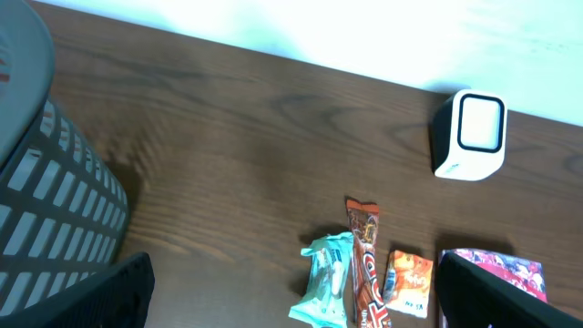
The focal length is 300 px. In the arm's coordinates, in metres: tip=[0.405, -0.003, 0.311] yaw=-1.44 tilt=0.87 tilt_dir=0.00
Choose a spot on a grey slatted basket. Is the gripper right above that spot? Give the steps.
Grey slatted basket: pixel (64, 199)
Where the gripper would land: (254, 284)
Offset right in the image ≈ -0.157 m
Offset up in the image ≈ 0.057 m
Image right, in the arm's axes = (cos(yaw), sin(yaw)) = (cos(-1.44), sin(-1.44)) = (0.130, -0.991)
Image up, in the arm's axes = (-sin(yaw), cos(yaw)) = (0.991, 0.130)
Move = offset right × image right + offset up × image up = -0.157 × (0.130, -0.991) + 0.057 × (0.991, 0.130) = (0.036, 0.163) m
Target = tip + move = (0.405, -0.003) + (0.036, 0.163) = (0.441, 0.160) m
Distance to move = √(0.036² + 0.163²) = 0.167 m
Lined up (within 0.02 m)? 0.167 ≥ 0.02, so no
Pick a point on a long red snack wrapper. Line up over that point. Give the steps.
Long red snack wrapper: pixel (371, 311)
Where the gripper would land: (254, 284)
Offset right in the image ≈ 0.144 m
Offset up in the image ≈ -0.030 m
Image right, in the arm's axes = (cos(yaw), sin(yaw)) = (cos(-1.44), sin(-1.44)) = (0.130, -0.991)
Image up, in the arm's axes = (-sin(yaw), cos(yaw)) = (0.991, 0.130)
Move = offset right × image right + offset up × image up = 0.144 × (0.130, -0.991) + (-0.030) × (0.991, 0.130) = (-0.011, -0.147) m
Target = tip + move = (0.405, -0.003) + (-0.011, -0.147) = (0.394, -0.150) m
Distance to move = √((-0.011)² + (-0.147)²) = 0.147 m
Lined up before moving (within 0.02 m)? 0.147 ≥ 0.02, so no
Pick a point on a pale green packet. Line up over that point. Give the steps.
Pale green packet: pixel (319, 310)
Where the gripper would land: (254, 284)
Offset right in the image ≈ 0.076 m
Offset up in the image ≈ -0.028 m
Image right, in the arm's axes = (cos(yaw), sin(yaw)) = (cos(-1.44), sin(-1.44)) = (0.130, -0.991)
Image up, in the arm's axes = (-sin(yaw), cos(yaw)) = (0.991, 0.130)
Move = offset right × image right + offset up × image up = 0.076 × (0.130, -0.991) + (-0.028) × (0.991, 0.130) = (-0.018, -0.079) m
Target = tip + move = (0.405, -0.003) + (-0.018, -0.079) = (0.387, -0.082) m
Distance to move = √((-0.018)² + (-0.079)²) = 0.081 m
Lined up before moving (within 0.02 m)? 0.081 ≥ 0.02, so no
